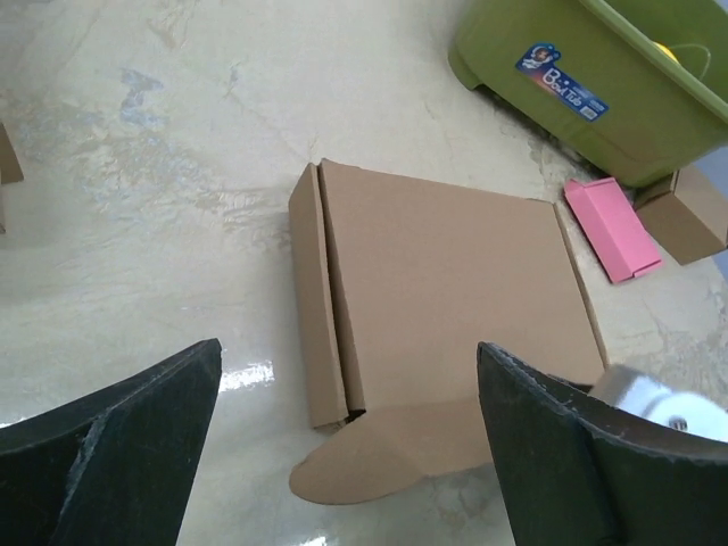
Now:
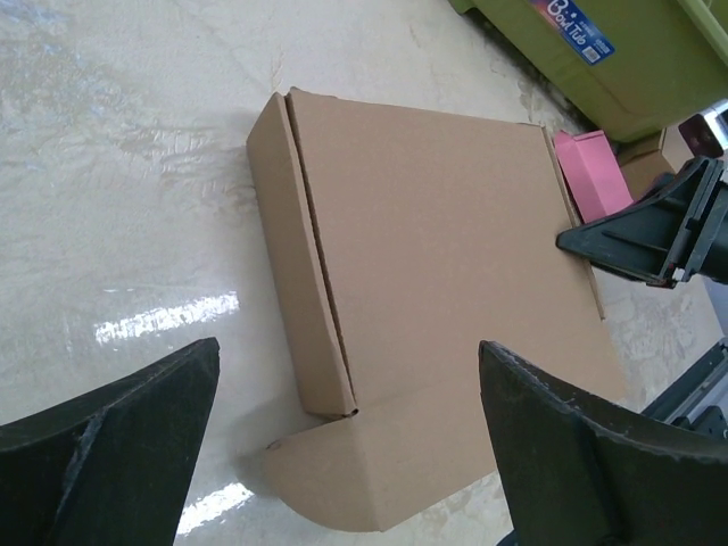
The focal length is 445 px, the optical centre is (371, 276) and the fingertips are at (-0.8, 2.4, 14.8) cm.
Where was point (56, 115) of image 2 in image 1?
[153, 185]
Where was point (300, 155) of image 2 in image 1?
[325, 210]
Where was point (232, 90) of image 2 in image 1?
[278, 161]
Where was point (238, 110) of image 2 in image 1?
[282, 176]
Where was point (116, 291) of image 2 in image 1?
[188, 309]
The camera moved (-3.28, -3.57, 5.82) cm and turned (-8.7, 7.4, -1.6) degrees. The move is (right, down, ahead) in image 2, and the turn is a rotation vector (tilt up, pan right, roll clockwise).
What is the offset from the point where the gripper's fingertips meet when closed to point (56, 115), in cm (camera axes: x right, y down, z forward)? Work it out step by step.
In image 1: (153, 185)
Lens distortion: small
Corrected for the turn = (153, 185) rotated by (8.7, -7.4, 1.6) degrees = (68, 93)
Disparity in y = 93 - 115 = -22 px
Pixels from centre = 93 - 276 = -183 px
Depth = (focal length * move down - pixels from centre * move ahead) / disparity = (445 * (-3.57) - (-183) * 5.82) / (-22) = (-1588.65 - (-1065.06)) / (-22) = -523.59 / (-22) = 23.8 cm
Right of the camera ≈ -17.1 cm
Down from the camera ≈ -8.8 cm
Offset = (right, down, depth) - fingertips = (-17.1, -8.8, 23.8) - (-0.8, 2.4, 14.8) = (-16.3, -11.2, 9.0) cm
Between the fingers? no
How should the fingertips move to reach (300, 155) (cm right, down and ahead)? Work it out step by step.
In image 1: (325, 210)
Lens distortion: small
Corrected for the turn = (325, 210) rotated by (8.7, -7.4, 1.6) degrees = (266, 134)
Disparity in x = 266 - 300 = -34 px
Pixels from centre = 266 - 371 = -105 px
Depth = (focal length * move right - pixels from centre * move ahead) / disparity = (445 * (-3.28) - (-105) * 5.82) / (-34) = (-1459.6 - (-611.1)) / (-34) = -848.5 / (-34) = 25.0 cm
Right of the camera = (x - centre x) * depth / focal length = (300 - 371) * 25.0 / 445 = -4.0 cm
Down from the camera = (y - centre y) * depth / focal length = (155 - 276) * 25.0 / 445 = -6.8 cm
Offset = (right, down, depth) - fingertips = (-4.0, -6.8, 25.0) - (-0.8, 2.4, 14.8) = (-3.2, -9.2, 10.2) cm
Between the fingers? no
